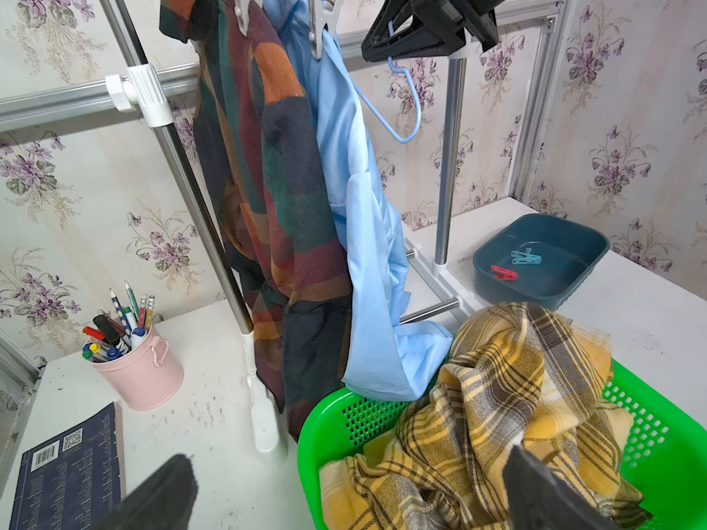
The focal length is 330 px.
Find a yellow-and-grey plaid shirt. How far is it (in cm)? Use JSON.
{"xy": [495, 411], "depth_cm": 32.6}
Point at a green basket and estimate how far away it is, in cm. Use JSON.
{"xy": [695, 501], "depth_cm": 29.5}
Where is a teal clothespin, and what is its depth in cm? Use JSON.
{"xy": [525, 258], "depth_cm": 66.9}
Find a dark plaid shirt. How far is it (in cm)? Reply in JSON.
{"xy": [279, 175], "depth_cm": 22.7}
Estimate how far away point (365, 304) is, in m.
0.26
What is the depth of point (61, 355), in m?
0.63
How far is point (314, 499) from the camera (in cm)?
31.1
